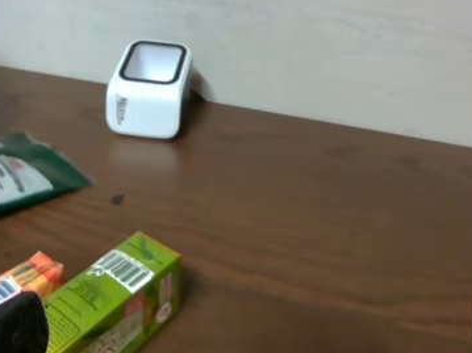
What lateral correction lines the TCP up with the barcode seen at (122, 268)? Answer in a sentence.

The left/right gap between the gripper fingers and the barcode seen at (122, 268) measures 0.077 metres to the left.

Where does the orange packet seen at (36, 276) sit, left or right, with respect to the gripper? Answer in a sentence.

In this image, the orange packet seen at (36, 276) sits on the gripper's left.

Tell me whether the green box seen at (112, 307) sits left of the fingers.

Yes.

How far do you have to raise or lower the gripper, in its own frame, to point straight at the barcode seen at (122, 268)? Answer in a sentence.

In the tool frame, the vertical correction needed to align with the barcode seen at (122, 268) is 0.086 metres down.

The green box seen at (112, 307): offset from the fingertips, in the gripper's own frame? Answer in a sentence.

In the end effector's own frame, reaching the green box seen at (112, 307) takes a move of 0.075 metres to the left, 0.090 metres down and 0.103 metres forward.

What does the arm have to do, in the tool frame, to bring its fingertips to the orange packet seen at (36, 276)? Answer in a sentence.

The hand-frame displacement from the fingertips to the orange packet seen at (36, 276) is 0.124 metres to the left, 0.085 metres down and 0.122 metres forward.

